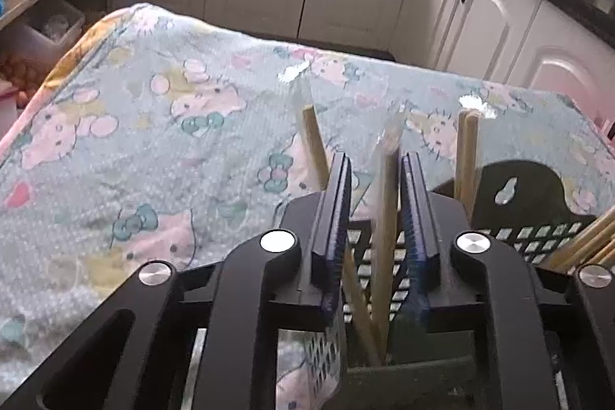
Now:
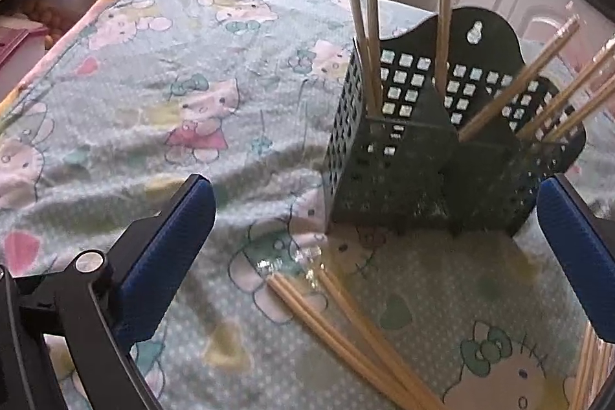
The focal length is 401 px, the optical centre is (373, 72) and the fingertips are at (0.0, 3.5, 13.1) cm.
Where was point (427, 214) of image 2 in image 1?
[438, 395]
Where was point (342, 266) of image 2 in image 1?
out of view
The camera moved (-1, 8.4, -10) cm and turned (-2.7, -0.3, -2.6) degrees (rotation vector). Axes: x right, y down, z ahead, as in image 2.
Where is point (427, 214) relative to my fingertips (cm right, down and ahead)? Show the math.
Same point in image 1: (438, 395)
Lens distortion: too large to triangulate
Depth by eye ≈ 29.1 cm
Right of the camera ≈ 4.2 cm
Down from the camera ≈ 10.9 cm
From the fingertips = (right, down, depth) - fingertips = (4.2, 10.9, 29.1) - (0.0, 3.5, 13.1) = (4.2, 7.4, 16.0) cm
If I closed now, would that point be between the fingertips? no
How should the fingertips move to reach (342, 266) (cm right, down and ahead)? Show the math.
Same point in image 1: out of view, so can't triangulate
Depth by eye ≈ 25.1 cm
Right of the camera ≈ -2.1 cm
Down from the camera ≈ 13.3 cm
From the fingertips = (right, down, depth) - fingertips = (-2.1, 13.3, 25.1) - (0.0, 3.5, 13.1) = (-2.1, 9.8, 12.0) cm
If I closed now, would that point be between the fingertips? no
